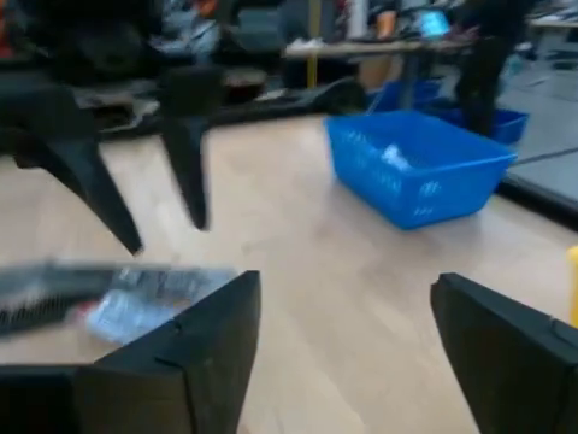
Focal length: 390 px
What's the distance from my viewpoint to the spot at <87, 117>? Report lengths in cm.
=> 16.7 centimeters
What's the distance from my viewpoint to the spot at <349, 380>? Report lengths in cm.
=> 19.8 centimeters
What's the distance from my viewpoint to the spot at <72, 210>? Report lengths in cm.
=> 35.9 centimeters
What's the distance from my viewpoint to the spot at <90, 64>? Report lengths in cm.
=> 17.9 centimeters
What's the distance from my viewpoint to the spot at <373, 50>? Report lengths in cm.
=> 229.6 centimeters
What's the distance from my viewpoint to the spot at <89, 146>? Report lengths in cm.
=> 16.8 centimeters
